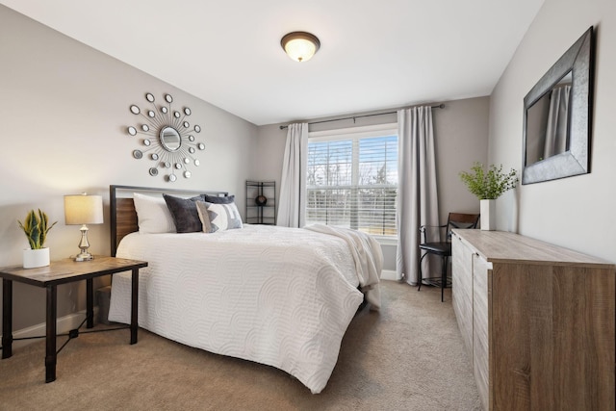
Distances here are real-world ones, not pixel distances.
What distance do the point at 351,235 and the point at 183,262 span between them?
1.44 meters

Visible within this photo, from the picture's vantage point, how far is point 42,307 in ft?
7.32

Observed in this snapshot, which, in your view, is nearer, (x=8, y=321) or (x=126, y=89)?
(x=8, y=321)

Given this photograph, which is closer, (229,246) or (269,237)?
(229,246)

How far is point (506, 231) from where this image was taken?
2.52 m

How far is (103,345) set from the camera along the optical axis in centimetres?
208

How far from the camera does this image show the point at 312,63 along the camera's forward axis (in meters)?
2.79

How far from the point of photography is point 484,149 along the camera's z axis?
3617 mm

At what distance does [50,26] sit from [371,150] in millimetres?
3668

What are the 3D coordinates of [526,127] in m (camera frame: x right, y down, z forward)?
(1.67, -0.59, 2.12)

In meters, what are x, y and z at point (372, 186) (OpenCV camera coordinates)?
(0.98, -0.29, 4.22)

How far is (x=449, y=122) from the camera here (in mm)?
3740

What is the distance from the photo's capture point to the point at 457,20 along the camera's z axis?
7.00 ft

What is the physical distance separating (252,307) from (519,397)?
141cm

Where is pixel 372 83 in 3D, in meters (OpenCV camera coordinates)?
(0.75, -1.41, 3.22)

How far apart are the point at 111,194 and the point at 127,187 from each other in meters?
0.18

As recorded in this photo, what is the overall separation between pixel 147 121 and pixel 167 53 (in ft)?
2.57

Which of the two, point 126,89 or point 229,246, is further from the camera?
point 126,89

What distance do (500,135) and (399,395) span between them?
9.14 ft

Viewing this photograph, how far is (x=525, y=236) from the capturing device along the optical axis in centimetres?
208

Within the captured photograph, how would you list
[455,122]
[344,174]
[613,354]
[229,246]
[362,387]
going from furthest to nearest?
[344,174], [455,122], [229,246], [362,387], [613,354]

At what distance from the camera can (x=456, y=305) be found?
2.44 metres

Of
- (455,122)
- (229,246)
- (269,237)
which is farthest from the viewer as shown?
(455,122)
